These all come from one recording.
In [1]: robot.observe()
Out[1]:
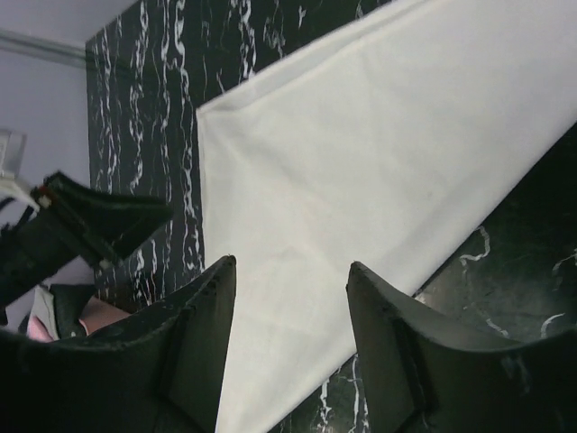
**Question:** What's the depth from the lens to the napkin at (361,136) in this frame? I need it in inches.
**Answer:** approx. 11.2 inches

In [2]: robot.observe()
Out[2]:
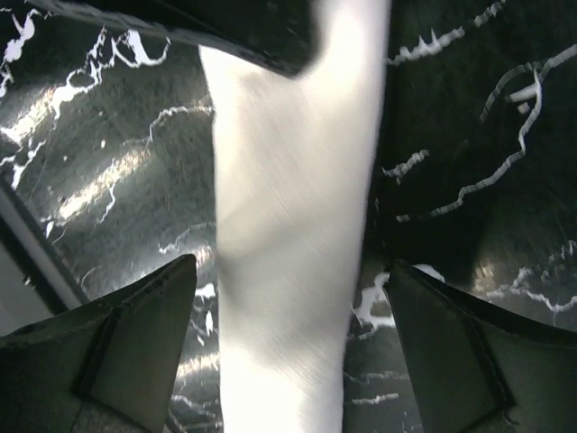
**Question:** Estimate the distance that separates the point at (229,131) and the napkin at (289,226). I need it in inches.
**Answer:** approx. 1.9 inches

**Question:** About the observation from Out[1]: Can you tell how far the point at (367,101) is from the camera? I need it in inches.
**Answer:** approx. 10.9 inches

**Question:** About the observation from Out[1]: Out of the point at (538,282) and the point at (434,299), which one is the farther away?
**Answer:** the point at (434,299)

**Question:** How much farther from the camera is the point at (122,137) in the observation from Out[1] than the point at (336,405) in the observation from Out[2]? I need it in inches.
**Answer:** 17.4 inches

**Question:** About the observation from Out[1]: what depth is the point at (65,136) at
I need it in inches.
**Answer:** approx. 29.3 inches

